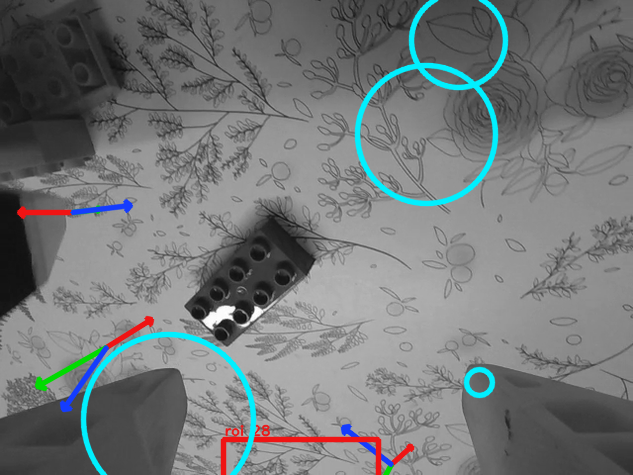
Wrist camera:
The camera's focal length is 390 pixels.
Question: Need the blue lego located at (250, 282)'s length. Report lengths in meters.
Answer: Around 0.065 meters, longest side.

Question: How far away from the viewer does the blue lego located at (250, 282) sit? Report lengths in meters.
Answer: That's 0.186 meters.

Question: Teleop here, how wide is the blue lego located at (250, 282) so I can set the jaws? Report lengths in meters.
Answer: About 0.031 meters.

